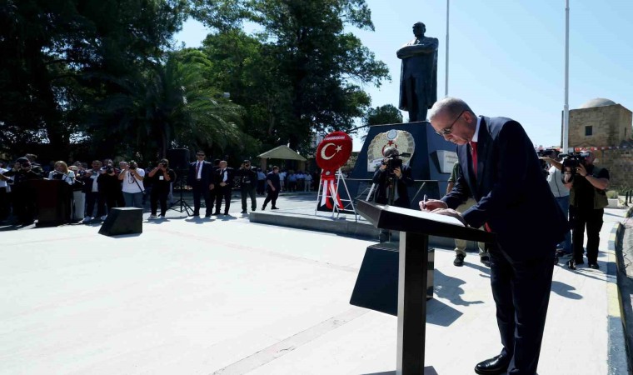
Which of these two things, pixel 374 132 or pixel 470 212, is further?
pixel 374 132

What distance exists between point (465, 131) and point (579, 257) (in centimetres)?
481

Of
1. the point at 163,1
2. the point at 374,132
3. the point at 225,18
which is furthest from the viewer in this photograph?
the point at 225,18

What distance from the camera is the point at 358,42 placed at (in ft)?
113

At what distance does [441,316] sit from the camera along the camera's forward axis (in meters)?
3.68

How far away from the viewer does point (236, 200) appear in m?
17.4

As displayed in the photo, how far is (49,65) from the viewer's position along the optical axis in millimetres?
22422

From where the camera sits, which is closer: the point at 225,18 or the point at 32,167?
the point at 32,167

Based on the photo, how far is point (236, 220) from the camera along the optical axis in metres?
10.9

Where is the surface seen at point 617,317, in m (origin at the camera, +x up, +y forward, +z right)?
(-1.19, 3.61, 2.76)

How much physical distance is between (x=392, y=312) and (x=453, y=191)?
1471 mm

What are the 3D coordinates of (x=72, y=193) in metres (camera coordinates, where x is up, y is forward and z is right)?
(-0.16, 10.14, -6.28)

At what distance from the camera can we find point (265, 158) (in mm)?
26906

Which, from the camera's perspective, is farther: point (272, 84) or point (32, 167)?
point (272, 84)

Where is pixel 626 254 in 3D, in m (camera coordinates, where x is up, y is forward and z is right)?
(-1.25, 7.33, 5.78)

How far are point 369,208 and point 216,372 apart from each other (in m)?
1.58

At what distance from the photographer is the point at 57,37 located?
1995 centimetres

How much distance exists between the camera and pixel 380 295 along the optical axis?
3.77 meters

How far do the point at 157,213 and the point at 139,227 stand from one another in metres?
3.76

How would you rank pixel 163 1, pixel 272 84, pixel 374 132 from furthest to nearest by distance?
1. pixel 272 84
2. pixel 163 1
3. pixel 374 132

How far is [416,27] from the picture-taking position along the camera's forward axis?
9820mm

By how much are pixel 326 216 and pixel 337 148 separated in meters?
1.75

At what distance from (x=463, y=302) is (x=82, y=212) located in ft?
34.3
